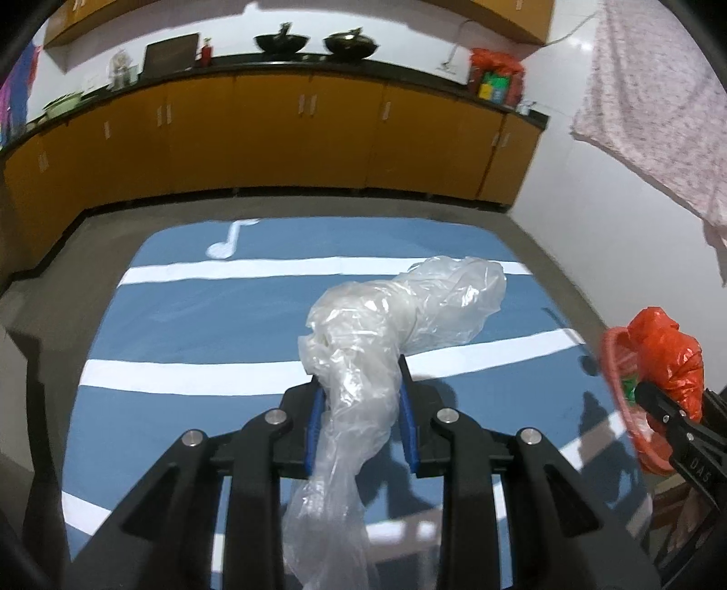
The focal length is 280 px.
<question>Could you check if pixel (426, 236) is closer to the camera than 22 cm?
1: Yes
2: No</question>
<answer>2</answer>
<question>Along the viewing direction, how far away is pixel (169, 109)?
1: 89.8 cm
2: 45.6 cm
3: 23.2 cm</question>
<answer>1</answer>
<question>pixel (365, 369) further than 4.4 cm from cam
1: No
2: Yes</question>
<answer>2</answer>
<question>What's the camera depth reading for pixel (572, 125)?
1: 444.3 cm
2: 110.3 cm
3: 175.5 cm
4: 279.3 cm</question>
<answer>2</answer>
<question>Find the distance between pixel (427, 189) and pixel (426, 236).
1: 24.8 cm
2: 44.3 cm
3: 78.9 cm
4: 140.6 cm</question>
<answer>4</answer>
